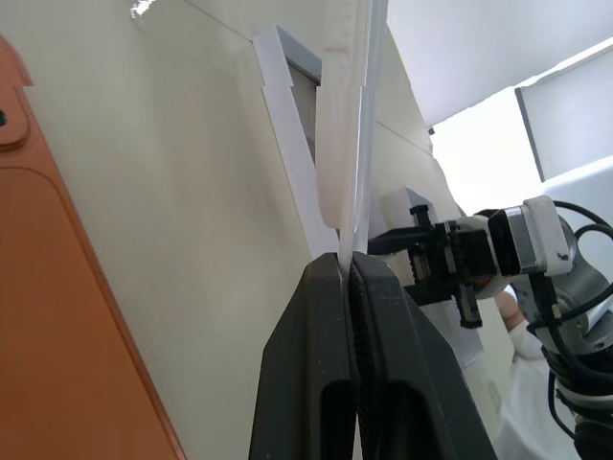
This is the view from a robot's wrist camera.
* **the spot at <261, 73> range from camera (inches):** 10.9
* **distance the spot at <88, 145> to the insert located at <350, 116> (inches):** 4.4
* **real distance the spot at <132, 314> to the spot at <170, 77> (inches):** 5.1
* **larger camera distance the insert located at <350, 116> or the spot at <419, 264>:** spot at <419, 264>
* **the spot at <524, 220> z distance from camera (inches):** 10.5
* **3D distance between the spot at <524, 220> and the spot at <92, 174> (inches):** 10.5
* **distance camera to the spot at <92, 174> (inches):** 5.6
